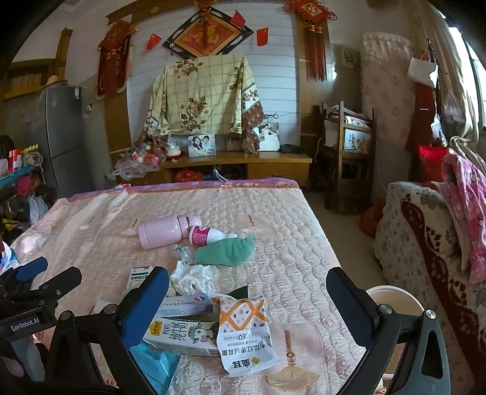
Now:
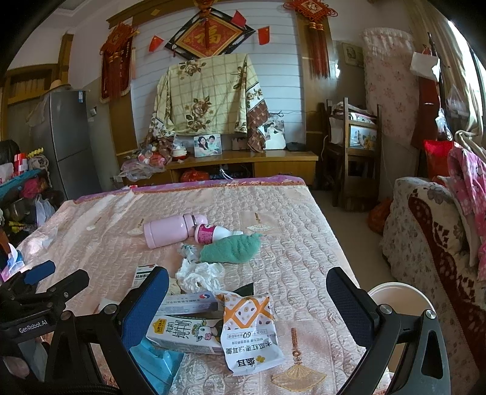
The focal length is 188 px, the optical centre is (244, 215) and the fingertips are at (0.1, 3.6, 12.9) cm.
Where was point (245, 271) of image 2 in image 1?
[239, 274]
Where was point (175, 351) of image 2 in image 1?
[172, 352]
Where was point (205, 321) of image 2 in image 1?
[200, 323]
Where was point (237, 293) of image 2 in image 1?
[232, 295]
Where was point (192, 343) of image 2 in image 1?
[188, 345]
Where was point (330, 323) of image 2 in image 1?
[322, 326]
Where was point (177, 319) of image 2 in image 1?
[173, 322]
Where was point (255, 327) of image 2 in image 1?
[250, 329]
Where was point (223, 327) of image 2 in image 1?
[219, 329]
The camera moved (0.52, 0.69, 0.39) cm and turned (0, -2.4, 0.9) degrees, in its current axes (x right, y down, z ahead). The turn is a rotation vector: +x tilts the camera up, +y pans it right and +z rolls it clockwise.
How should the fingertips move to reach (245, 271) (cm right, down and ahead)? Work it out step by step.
Match in image 1: (239, 274)
Lens distortion: small
Corrected for the turn = (239, 274) rotated by (0, 2.4, -0.9) degrees = (248, 274)
Disparity in x = 248 - 245 = 3 px, too small to triangulate
Depth ≈ 37.0 cm
Right of the camera ≈ 0.1 cm
Down from the camera ≈ 11.4 cm
From the fingertips = (right, down, depth) - fingertips = (0.1, 11.4, 37.0) - (0.1, 3.6, 12.9) = (0.0, 7.8, 24.1) cm
Between the fingers? no
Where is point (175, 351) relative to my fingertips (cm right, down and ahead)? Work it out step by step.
Match in image 1: (172, 352)
Lens distortion: too large to triangulate
Depth ≈ 20.6 cm
Right of the camera ≈ -10.0 cm
Down from the camera ≈ 19.6 cm
From the fingertips = (right, down, depth) - fingertips = (-10.0, 19.6, 20.6) - (0.1, 3.6, 12.9) = (-10.1, 16.0, 7.7) cm
Between the fingers? no
